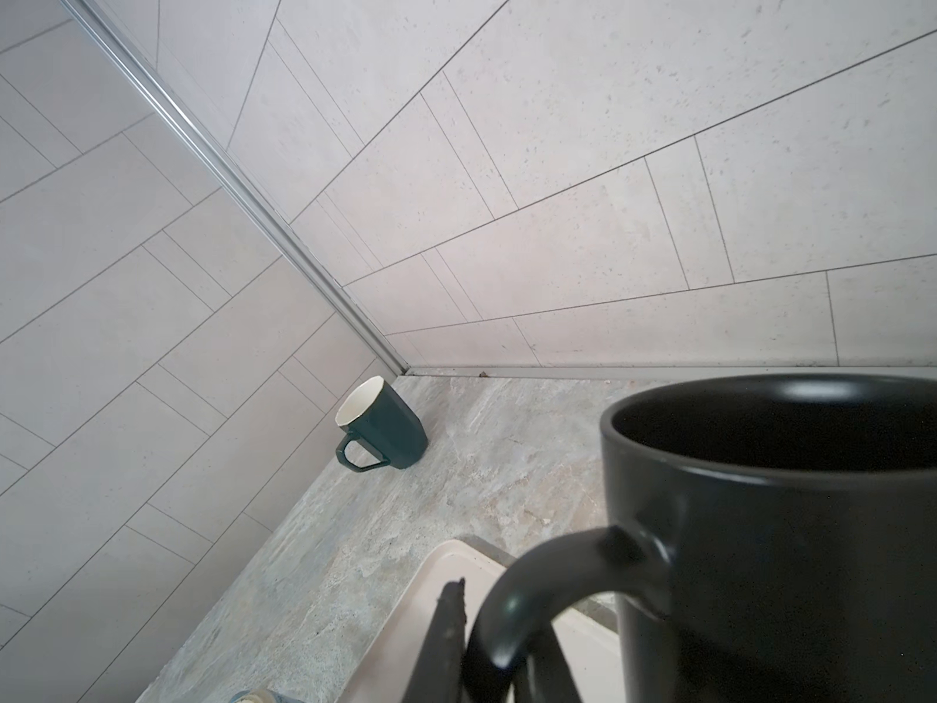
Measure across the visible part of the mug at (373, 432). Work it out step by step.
Actual size ≈ 12.3 cm
Endpoints: (345, 400), (404, 468)
Apparent size = √((404 - 345)² + (468 - 400)²) = 90 px
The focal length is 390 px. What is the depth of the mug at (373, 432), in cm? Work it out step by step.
Depth = focal length × actual size / apparent size = 390 × 12.3 / 90 = 53.3 cm
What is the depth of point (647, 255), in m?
0.37
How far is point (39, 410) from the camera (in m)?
0.55
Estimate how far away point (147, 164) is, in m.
0.61
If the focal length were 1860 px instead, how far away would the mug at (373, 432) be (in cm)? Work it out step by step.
Depth = focal length × actual size / apparent size = 1860 × 12.3 / 90 = 254.2 cm
